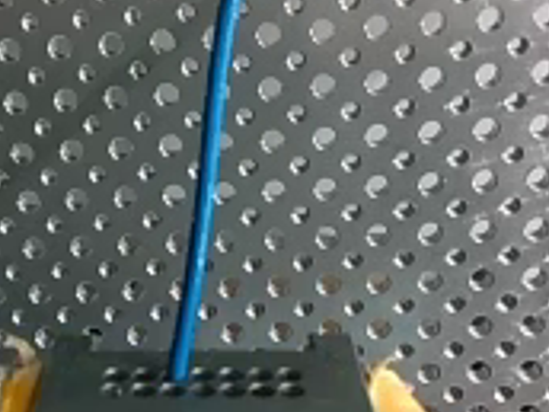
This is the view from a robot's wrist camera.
Measured in 3D, the distance from pixel x=518, y=279 to pixel x=71, y=100 is 190 mm.
Looking through the camera, pixel x=110, y=1 is about 363 mm away.
The distance between the lens and pixel x=518, y=279 is 391 mm.
Along the camera's viewing axis, pixel x=234, y=132 is 375 mm out.
